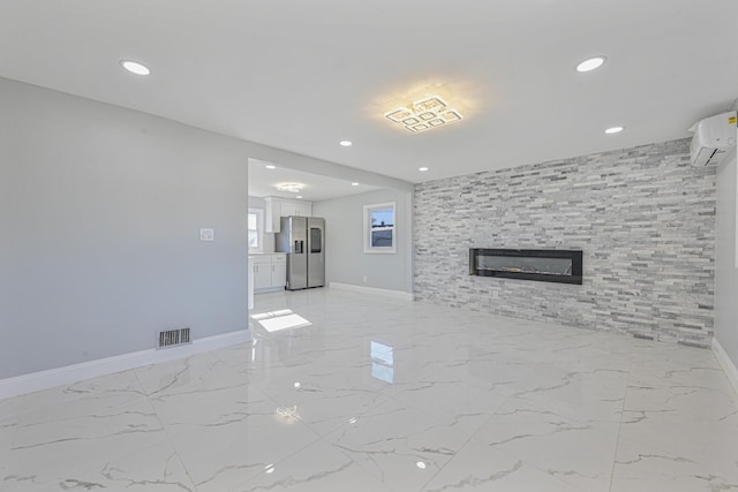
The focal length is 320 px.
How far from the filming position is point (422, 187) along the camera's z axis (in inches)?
241

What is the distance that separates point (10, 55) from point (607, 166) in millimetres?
5671

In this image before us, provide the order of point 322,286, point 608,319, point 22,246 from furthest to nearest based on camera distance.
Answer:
point 322,286 → point 608,319 → point 22,246

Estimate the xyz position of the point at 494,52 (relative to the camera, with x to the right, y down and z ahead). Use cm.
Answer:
(77, -119, 196)

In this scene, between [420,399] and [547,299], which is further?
[547,299]

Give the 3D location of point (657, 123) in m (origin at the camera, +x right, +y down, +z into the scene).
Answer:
(2.82, -1.19, 3.11)

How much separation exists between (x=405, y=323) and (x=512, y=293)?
1775 mm

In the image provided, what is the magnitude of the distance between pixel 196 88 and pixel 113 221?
1.40m

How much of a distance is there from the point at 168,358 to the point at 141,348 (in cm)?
26

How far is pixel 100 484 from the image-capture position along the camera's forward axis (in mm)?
1475

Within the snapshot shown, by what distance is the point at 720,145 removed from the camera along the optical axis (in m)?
2.66

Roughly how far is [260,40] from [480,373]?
2.95 m

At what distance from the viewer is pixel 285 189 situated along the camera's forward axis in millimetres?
6602

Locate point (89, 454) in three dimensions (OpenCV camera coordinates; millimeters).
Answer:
(-1480, 1105, 1683)

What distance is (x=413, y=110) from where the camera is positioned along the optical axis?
8.88ft

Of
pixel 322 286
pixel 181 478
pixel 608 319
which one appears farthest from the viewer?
pixel 322 286

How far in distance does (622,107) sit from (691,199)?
1.70 metres

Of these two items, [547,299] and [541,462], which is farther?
[547,299]

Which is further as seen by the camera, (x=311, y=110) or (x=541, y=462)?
(x=311, y=110)

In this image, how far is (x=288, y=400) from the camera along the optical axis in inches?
89.2

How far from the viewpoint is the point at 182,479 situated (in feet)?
4.92

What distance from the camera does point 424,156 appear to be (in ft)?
14.1

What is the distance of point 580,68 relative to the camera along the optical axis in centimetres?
213
